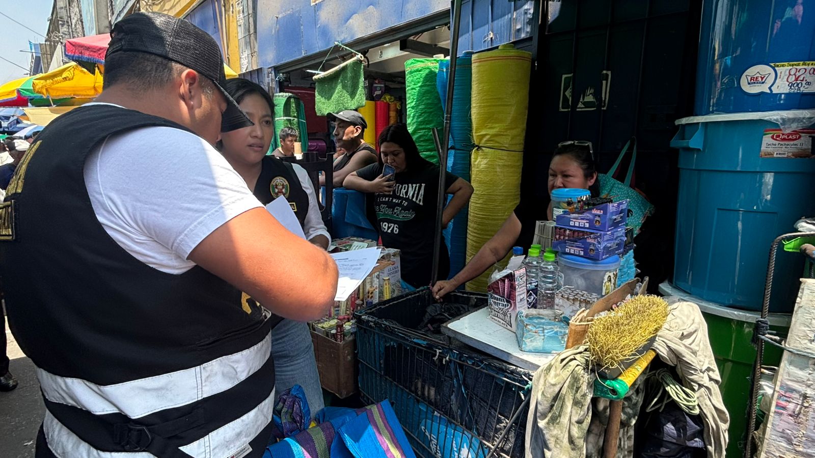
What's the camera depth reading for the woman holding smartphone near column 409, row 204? 2.33 m
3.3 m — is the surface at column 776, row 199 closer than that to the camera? yes
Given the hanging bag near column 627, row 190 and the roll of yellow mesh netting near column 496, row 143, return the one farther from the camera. the roll of yellow mesh netting
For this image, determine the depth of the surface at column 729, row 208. 1.50 m
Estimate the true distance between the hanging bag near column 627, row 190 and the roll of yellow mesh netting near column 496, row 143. 0.68 m
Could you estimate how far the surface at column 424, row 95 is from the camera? 2.79 m
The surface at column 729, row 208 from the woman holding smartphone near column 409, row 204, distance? 1.26 m
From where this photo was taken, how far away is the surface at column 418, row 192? 2.32 m
